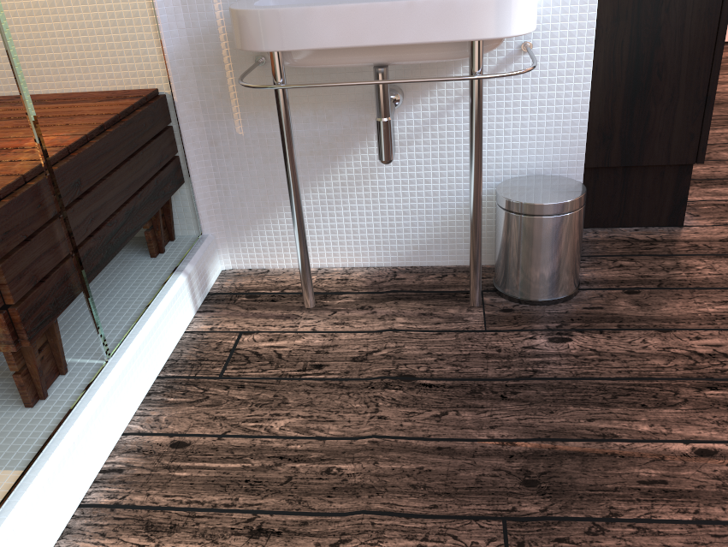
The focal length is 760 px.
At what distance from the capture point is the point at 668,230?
2289mm

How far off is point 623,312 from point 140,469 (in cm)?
118

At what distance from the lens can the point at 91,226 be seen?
4.88 feet

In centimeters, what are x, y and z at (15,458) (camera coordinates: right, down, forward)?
(-57, 30, 121)

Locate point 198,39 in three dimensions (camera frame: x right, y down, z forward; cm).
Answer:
(-42, -59, 192)

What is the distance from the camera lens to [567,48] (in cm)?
185

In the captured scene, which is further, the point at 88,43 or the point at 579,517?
the point at 88,43

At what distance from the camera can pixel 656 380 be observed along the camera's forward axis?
1599mm

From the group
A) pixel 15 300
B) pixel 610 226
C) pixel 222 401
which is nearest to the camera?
pixel 15 300

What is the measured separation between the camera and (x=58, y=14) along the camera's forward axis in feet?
4.57

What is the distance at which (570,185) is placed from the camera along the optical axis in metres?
1.88

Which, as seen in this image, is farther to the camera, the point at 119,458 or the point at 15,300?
the point at 119,458

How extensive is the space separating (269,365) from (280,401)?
0.49 ft

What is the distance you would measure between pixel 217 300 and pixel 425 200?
0.63 meters

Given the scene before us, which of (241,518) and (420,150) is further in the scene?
(420,150)

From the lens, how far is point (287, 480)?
139cm

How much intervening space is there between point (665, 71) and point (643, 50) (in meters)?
0.08

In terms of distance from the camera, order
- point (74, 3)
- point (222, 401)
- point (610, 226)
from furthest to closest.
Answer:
point (610, 226) → point (222, 401) → point (74, 3)

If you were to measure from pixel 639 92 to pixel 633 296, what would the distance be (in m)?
0.59

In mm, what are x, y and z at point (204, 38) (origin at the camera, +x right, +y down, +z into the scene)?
(-403, -592, 1915)

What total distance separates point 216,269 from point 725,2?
1536 mm

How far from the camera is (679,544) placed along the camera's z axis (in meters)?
1.21

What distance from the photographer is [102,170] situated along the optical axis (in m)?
1.54
